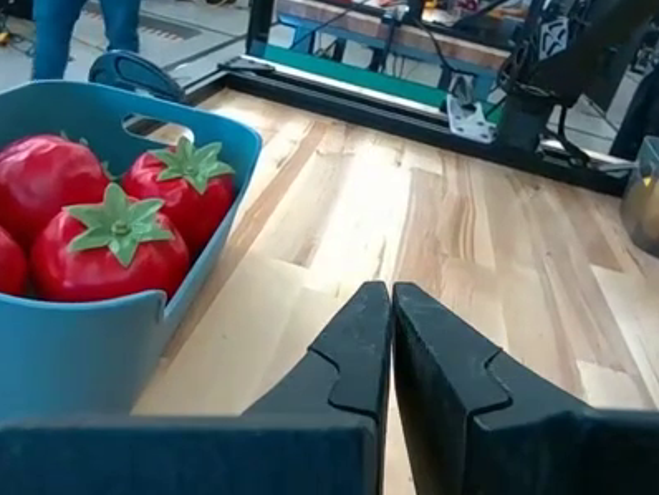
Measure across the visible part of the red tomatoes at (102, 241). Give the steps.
True span ≈ 6.1 cm
Edges: (34, 245), (181, 238)
Span in the image = √((181 − 34)² + (245 − 238)²) = 147 px
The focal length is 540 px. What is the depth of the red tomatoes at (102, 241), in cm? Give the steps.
Distance = focal length × true span ÷ span in the image = 540 × 6.1 ÷ 147 = 22.4 cm
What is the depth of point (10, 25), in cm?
371.0
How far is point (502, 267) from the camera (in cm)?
42.3
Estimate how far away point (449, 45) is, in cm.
164.0
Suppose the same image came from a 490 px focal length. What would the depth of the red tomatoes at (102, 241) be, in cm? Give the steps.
Distance = focal length × true span ÷ span in the image = 490 × 6.1 ÷ 147 = 20.3 cm
